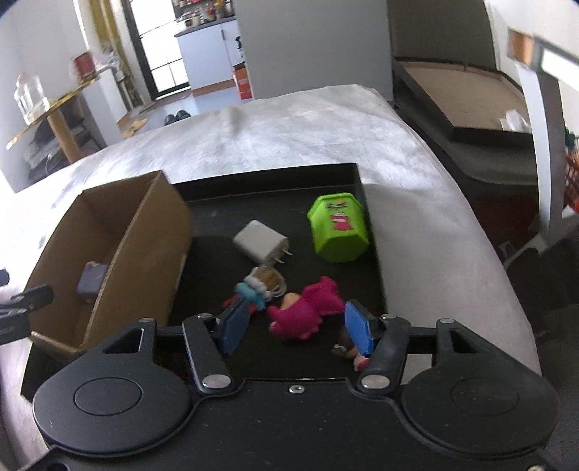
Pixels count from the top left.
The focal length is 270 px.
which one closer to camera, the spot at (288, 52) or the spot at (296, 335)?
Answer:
The spot at (296, 335).
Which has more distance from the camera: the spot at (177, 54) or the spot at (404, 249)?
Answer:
The spot at (177, 54).
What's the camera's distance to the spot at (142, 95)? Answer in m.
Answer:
About 2.58 meters.
